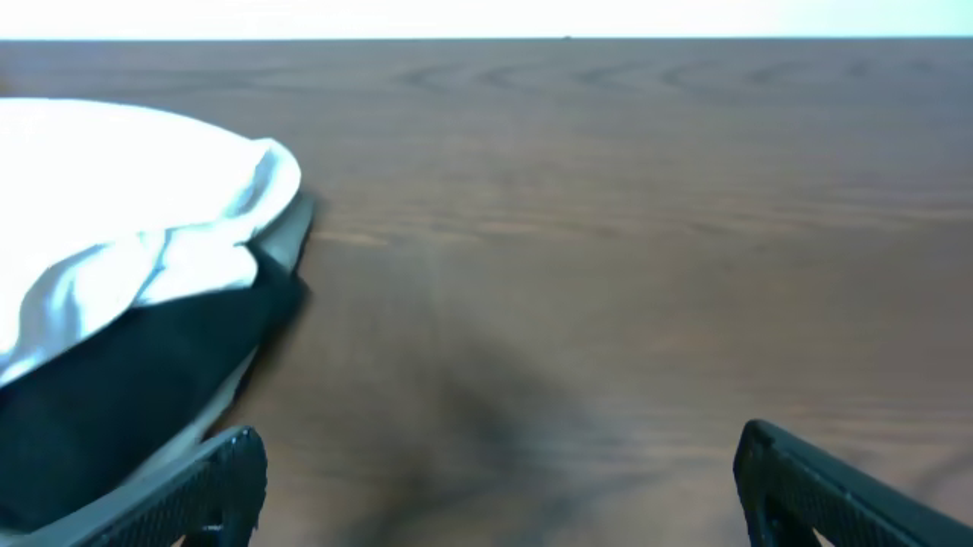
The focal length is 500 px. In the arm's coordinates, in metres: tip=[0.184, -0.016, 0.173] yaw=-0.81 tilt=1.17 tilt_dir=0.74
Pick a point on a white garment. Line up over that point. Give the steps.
White garment: at (123, 199)
Where the gripper would land: below the image
Offset right in the image ≈ -0.183 m
Offset up in the image ≈ 0.154 m
Image right, in the arm's axes = (cos(yaw), sin(yaw)) = (cos(-0.81), sin(-0.81)) = (0.689, -0.724)
Image up, in the arm's axes = (-sin(yaw), cos(yaw)) = (0.724, 0.689)
Move = offset right · image right + offset up · image up = -0.183 · (0.689, -0.724) + 0.154 · (0.724, 0.689) = (-0.015, 0.239) m
New position = tip + move = (0.184, -0.016) + (-0.015, 0.239) = (0.169, 0.223) m
Distance to move = √((-0.015)² + 0.239²) = 0.239 m
Lined up already (within 0.02 m)? 0.239 ≥ 0.02, so no
